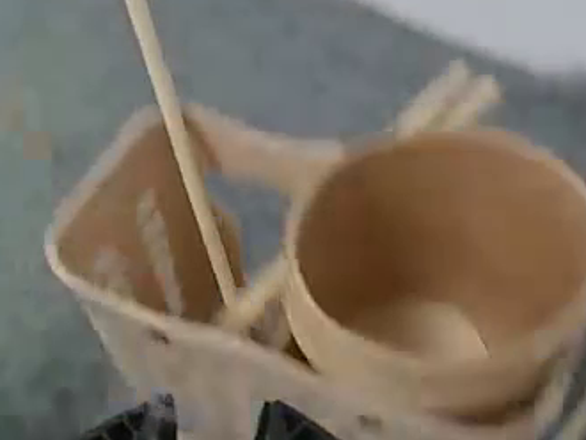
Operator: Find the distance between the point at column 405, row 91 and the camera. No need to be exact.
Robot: Approx. 18 inches.
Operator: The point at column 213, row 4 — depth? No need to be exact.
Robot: Approx. 20 inches.
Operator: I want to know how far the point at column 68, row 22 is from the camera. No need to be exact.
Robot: Approx. 20 inches.
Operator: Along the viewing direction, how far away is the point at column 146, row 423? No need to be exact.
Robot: Approx. 4 inches.
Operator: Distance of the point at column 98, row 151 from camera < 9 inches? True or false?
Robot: False.
